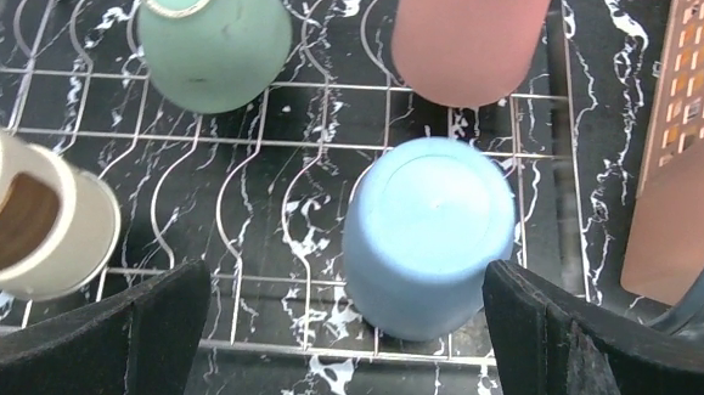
If you trim the photo inward from its right edge, which gets cut off first, the teal-green cup at (214, 27) or the blue cup at (429, 219)?
the blue cup
Someone told to hand over the left one of the teal-green cup at (214, 27) and the blue cup at (429, 219), as seen in this photo, gives the teal-green cup at (214, 27). Was that wrong?
no
In a top-to-bottom list of what's in the photo, would the blue cup at (429, 219) be placed after the teal-green cup at (214, 27)?
yes
